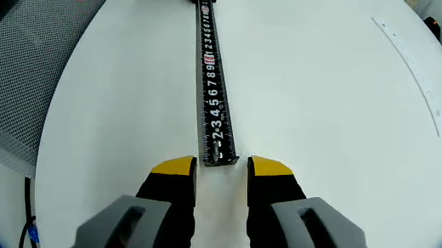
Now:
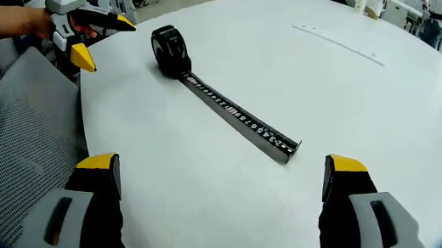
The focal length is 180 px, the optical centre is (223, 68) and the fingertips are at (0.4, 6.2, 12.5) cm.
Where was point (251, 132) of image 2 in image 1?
[202, 96]
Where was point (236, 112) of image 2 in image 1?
[212, 64]
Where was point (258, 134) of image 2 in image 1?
[207, 106]
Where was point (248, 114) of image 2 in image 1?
[221, 74]
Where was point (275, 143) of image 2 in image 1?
[214, 133]
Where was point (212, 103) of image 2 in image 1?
[199, 41]
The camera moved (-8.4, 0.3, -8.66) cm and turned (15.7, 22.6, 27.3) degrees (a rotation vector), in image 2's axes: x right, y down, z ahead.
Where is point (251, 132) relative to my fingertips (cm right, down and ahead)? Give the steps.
In image 1: (202, 96)
Lens distortion: small
With the camera's turn undone = (202, 96) rotated by (-15.7, -22.6, -27.3) degrees = (152, 184)
Parallax in x = 152 - 251 = -99 px
Pixels from centre = 152 - 223 = -71 px
Depth = (focal length * move right - pixels from centre * move ahead) / parallax = (180 * (-8.4) - (-71) * (-8.66)) / (-99) = (-1512 - 614.86) / (-99) = -2126.86 / (-99) = 21.5 cm
Right of the camera: about 3.5 cm
Down from the camera: about 7.9 cm
Offset = (right, down, depth) - fingertips = (3.5, 7.9, 21.5) - (0.4, 6.2, 12.5) = (3.1, 1.7, 9.0) cm
Between the fingers? no
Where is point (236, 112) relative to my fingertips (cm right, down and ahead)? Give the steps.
In image 1: (212, 64)
Lens distortion: small
With the camera's turn undone = (212, 64) rotated by (-15.7, -22.6, -27.3) degrees = (148, 140)
Parallax in x = 148 - 236 = -88 px
Pixels from centre = 148 - 223 = -75 px
Depth = (focal length * move right - pixels from centre * move ahead) / parallax = (180 * (-8.4) - (-75) * (-8.66)) / (-88) = (-1512 - 649.5) / (-88) = -2161.5 / (-88) = 24.6 cm
Right of the camera: about 1.9 cm
Down from the camera: about 6.1 cm
Offset = (right, down, depth) - fingertips = (1.9, 6.1, 24.6) - (0.4, 6.2, 12.5) = (1.5, -0.1, 12.1) cm
Between the fingers? no
